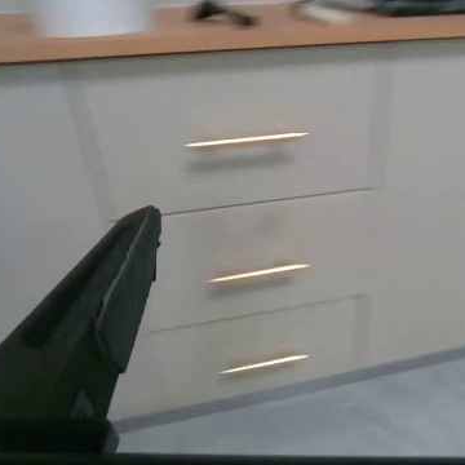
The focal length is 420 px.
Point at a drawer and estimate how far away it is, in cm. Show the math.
Location: (167, 102)
Edge pixels: (97, 139), (370, 121)
Span in the image = sqrt((370 - 97)^2 + (139 - 121)^2) = 274 px
Physical span ≈ 41.1 cm
Distance from the camera = focal length * physical span / span in the image = 420 * 41.1 / 274 = 63.0 cm
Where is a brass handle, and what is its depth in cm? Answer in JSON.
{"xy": [273, 137], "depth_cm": 63.0}
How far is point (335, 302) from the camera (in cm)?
88.1
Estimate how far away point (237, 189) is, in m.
0.675
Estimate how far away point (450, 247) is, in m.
0.901
